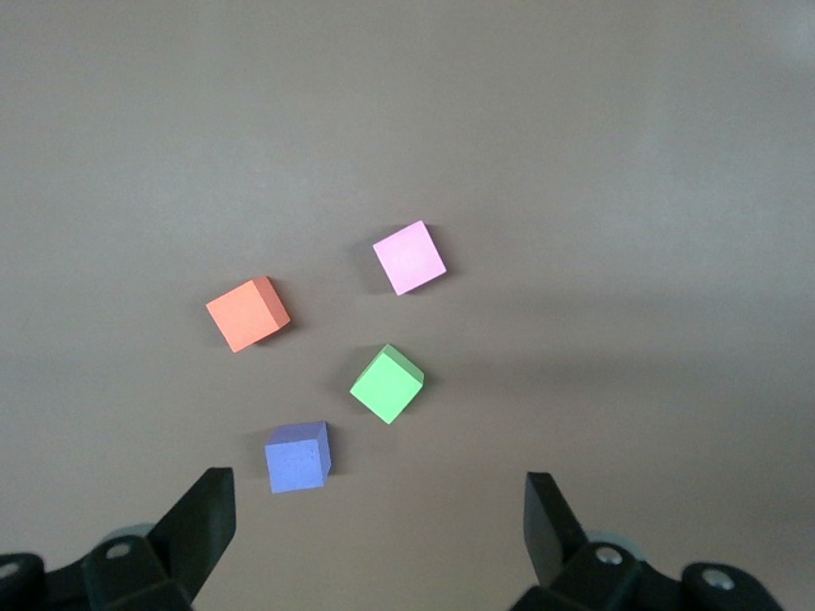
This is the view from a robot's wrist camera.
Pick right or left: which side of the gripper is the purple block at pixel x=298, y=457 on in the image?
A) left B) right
A) left

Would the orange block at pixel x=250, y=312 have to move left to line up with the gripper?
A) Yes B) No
B) No

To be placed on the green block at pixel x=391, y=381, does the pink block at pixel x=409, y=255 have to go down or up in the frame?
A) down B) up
A) down

